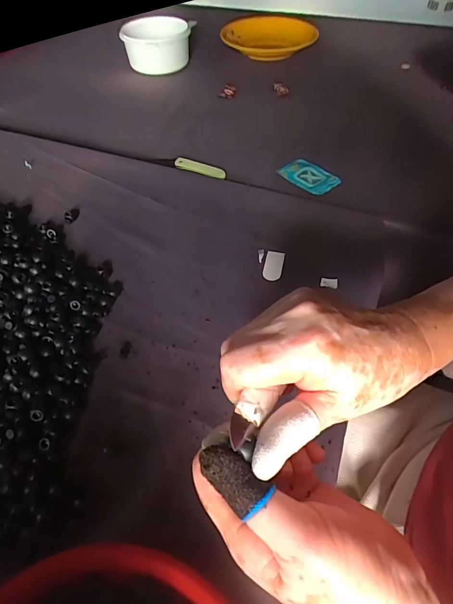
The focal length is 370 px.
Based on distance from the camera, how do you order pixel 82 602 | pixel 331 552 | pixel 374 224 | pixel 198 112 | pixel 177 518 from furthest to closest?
pixel 198 112
pixel 374 224
pixel 177 518
pixel 82 602
pixel 331 552

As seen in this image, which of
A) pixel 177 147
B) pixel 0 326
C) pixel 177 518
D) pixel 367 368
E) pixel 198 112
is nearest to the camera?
pixel 367 368

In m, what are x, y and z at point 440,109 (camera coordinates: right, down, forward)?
(0.425, -0.383, 0.733)

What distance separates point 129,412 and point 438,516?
0.272m

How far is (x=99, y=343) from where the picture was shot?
408 mm

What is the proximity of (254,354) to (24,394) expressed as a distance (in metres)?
0.259

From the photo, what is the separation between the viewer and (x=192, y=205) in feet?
1.812

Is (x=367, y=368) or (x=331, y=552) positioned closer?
(x=331, y=552)

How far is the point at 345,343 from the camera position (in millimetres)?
190

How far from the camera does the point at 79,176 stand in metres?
0.592

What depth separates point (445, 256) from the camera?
1.786 ft

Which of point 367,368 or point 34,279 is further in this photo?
point 34,279

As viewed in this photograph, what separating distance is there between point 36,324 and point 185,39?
705mm

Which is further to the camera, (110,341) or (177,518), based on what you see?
(110,341)

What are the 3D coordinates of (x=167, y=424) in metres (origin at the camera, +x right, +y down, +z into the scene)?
(-0.057, 0.118, 0.354)

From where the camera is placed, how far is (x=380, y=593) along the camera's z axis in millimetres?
148

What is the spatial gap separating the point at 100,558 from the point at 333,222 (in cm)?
47.9

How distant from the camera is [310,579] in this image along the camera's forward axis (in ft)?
0.487

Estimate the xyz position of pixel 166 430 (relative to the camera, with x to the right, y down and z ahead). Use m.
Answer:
(-0.058, 0.123, 0.351)

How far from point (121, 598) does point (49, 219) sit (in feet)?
1.499

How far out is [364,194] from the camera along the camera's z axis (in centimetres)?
78.3

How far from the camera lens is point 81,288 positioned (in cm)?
43.7

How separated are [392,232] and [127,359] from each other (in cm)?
41.3
